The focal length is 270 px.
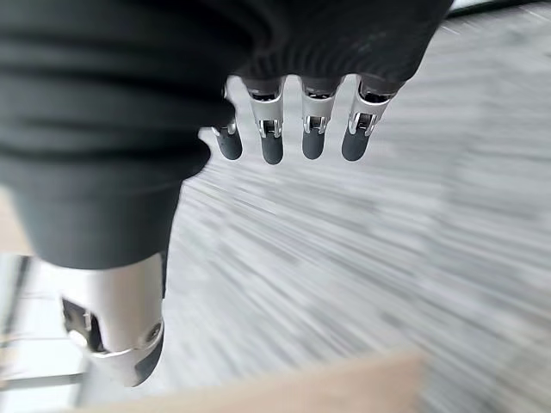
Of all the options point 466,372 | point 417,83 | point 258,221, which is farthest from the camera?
point 258,221

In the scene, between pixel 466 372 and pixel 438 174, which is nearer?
pixel 466 372

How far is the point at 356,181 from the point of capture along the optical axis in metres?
0.80

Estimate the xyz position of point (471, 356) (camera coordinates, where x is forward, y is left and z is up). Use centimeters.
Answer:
(52.8, -41.1, -26.6)

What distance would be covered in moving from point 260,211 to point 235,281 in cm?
29.6

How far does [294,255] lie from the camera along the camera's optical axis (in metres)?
0.90

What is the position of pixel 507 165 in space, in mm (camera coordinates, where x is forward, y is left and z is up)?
(560, -510, 113)

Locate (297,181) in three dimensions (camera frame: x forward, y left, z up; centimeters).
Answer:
(96.2, -12.8, 13.6)

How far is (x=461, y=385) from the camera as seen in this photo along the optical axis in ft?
1.73

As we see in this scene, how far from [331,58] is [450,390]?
2.293ft

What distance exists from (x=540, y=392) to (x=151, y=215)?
0.70 m

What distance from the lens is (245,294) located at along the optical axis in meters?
1.02

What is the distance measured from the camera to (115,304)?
6.7 centimetres

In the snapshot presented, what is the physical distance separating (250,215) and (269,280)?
0.28 metres

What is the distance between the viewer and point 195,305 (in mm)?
1241

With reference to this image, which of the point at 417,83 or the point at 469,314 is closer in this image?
the point at 469,314

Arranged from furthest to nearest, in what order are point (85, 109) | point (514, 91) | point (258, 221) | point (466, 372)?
point (258, 221)
point (514, 91)
point (466, 372)
point (85, 109)

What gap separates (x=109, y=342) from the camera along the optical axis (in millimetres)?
76

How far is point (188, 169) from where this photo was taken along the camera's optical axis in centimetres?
6.7

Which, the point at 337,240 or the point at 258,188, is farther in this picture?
the point at 258,188

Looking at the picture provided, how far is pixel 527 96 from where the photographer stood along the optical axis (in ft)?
1.85

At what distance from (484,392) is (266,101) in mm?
672

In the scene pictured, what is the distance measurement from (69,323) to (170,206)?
39mm
